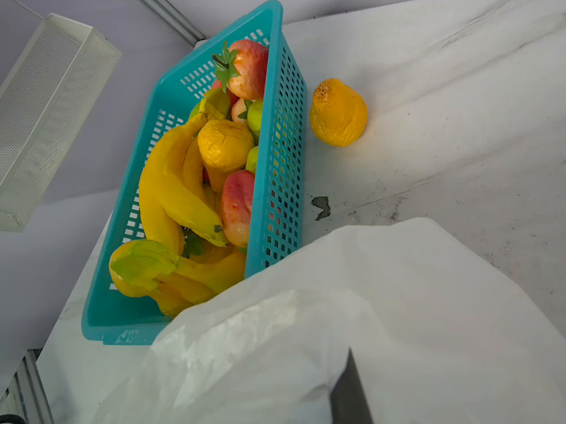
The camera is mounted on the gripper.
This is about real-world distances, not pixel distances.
(1) how far away is pixel (383, 107) from pixel (65, 301)
Roughly is fine. Say it as you would aloud.
Solution: Seventy-six centimetres
(2) Is pixel (407, 70) or is pixel (527, 62) the farther one from the camera?
Solution: Pixel (407, 70)
(3) Camera distance of pixel (188, 139)? Roughly is fine. Say it as you would aloud.
Solution: Forty-two centimetres
(4) From where the camera is, is pixel (383, 107) the more distant one compared to pixel (452, 127)?
Solution: Yes
(5) Depth of pixel (65, 301) from the viewer? Roughly is fine. Say it as you would aloud.
Solution: Seventy-five centimetres
(6) Report the depth value at pixel (342, 363). Roughly is fine. Say it as you would aloud.
Solution: Nine centimetres
(7) What's the distance between pixel (407, 70) and pixel (527, 62)? Roughly is fine. Say it as you would aloud.
Solution: Twelve centimetres
